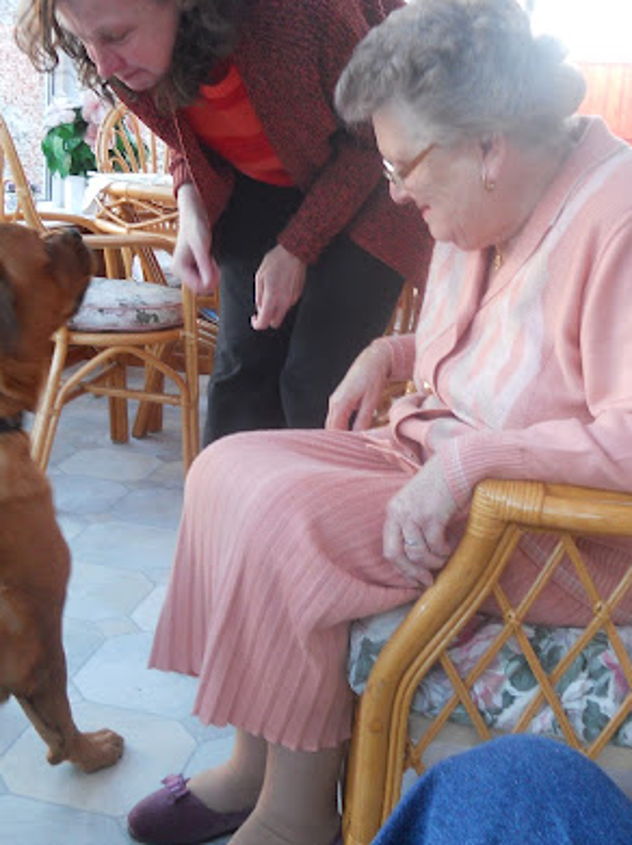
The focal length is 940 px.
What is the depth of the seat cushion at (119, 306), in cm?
262.1
